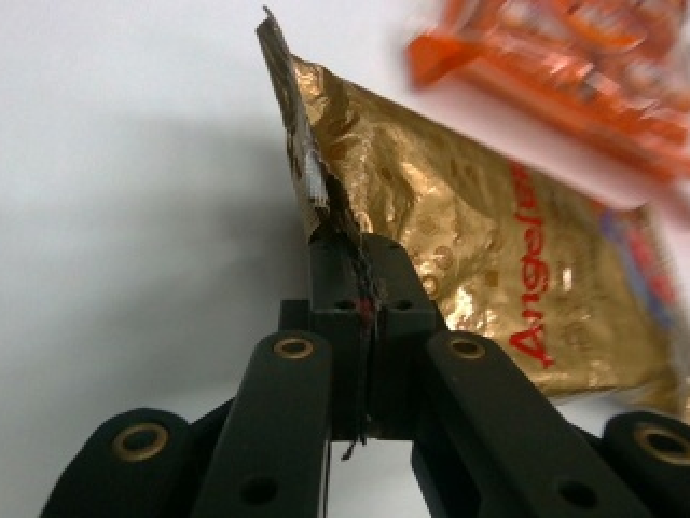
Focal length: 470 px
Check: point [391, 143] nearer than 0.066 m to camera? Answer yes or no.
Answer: no
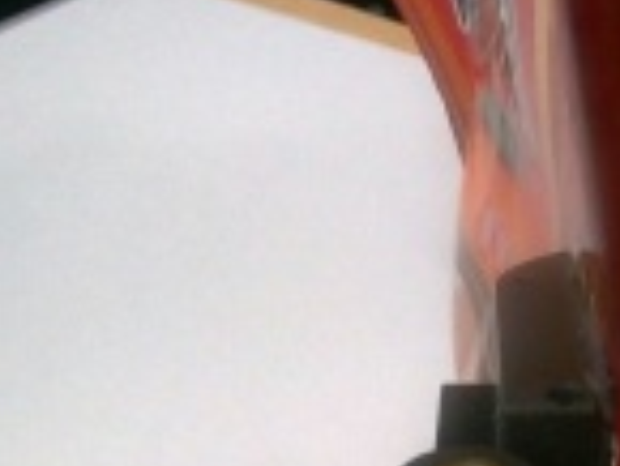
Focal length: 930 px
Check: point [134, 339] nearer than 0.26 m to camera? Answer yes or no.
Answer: no
